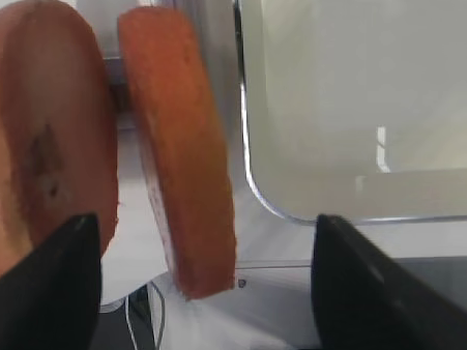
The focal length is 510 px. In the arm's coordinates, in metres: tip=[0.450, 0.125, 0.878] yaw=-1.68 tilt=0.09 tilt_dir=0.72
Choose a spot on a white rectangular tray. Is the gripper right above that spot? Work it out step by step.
White rectangular tray: at (256, 151)
Going straight down, the gripper lands at: (208, 219)
Offset right in the picture ≈ 0.016 m
Offset up in the picture ≈ -0.018 m, ignoring height (the point only appears above the landing spot because of the viewpoint)
Picture right, in the arm's axes = (cos(yaw), sin(yaw)) = (cos(-1.68), sin(-1.68)) = (-0.109, -0.994)
Picture up, in the arm's axes = (-sin(yaw), cos(yaw)) = (0.994, -0.109)
Move = offset right × picture right + offset up × picture up = 0.016 × (-0.109, -0.994) + (-0.018) × (0.994, -0.109) = (-0.020, -0.014) m
Goal = tip + move = (0.450, 0.125) + (-0.020, -0.014) = (0.430, 0.111) m
Distance to move = √((-0.020)² + (-0.014)²) = 0.024 m
Lined up (within 0.02 m)? 0.024 ≥ 0.02, so no
